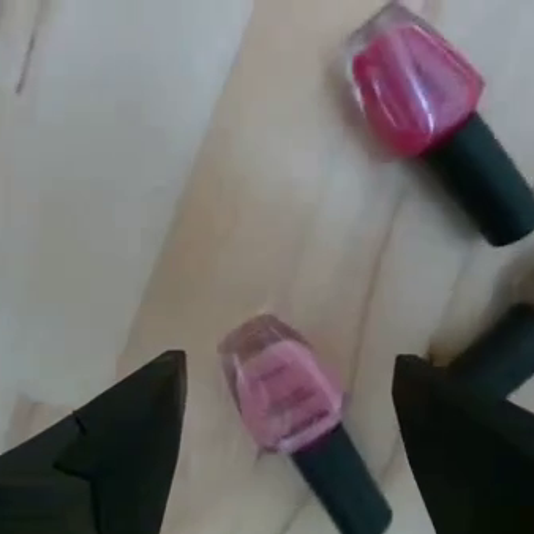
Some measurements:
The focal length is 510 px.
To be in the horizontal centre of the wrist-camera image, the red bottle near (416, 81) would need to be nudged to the left.
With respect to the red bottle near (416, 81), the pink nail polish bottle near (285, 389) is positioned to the left in the frame.
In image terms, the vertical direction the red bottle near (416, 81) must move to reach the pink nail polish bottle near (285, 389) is down.
